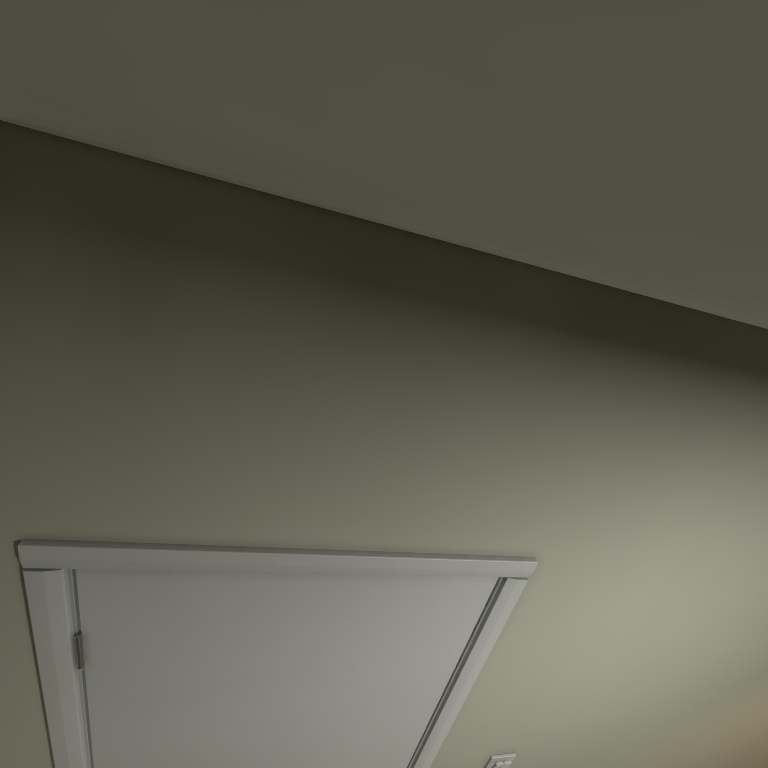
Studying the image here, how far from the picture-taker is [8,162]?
1.218 feet

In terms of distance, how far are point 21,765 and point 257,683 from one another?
0.500 metres

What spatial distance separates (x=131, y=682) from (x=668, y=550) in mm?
1184

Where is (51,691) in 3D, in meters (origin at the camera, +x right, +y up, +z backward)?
(-0.606, -0.561, -0.660)

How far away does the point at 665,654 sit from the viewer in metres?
1.047

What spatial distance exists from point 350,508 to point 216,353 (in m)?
0.339

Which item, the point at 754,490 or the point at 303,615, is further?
the point at 754,490

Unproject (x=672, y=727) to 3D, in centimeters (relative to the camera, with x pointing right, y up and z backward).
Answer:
(101.4, -120.8, -127.2)

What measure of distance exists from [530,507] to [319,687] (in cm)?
63.5

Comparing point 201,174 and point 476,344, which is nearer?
point 201,174

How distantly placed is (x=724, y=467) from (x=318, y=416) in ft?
2.794

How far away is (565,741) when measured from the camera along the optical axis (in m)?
1.164

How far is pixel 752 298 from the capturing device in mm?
209

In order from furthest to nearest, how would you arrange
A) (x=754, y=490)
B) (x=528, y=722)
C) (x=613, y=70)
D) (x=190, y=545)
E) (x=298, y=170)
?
(x=528, y=722) → (x=754, y=490) → (x=190, y=545) → (x=298, y=170) → (x=613, y=70)

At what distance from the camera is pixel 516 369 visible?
576 mm

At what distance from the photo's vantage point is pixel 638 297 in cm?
56.3

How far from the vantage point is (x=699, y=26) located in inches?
1.10

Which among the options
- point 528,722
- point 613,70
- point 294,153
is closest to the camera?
point 613,70

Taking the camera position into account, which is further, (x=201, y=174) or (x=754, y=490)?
(x=754, y=490)

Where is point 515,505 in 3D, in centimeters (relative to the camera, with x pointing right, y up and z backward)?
(25.3, -23.4, -69.7)

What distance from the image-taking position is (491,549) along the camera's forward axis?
0.736 m

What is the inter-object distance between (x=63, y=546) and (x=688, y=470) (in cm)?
113.0

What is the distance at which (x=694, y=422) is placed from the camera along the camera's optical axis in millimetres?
692
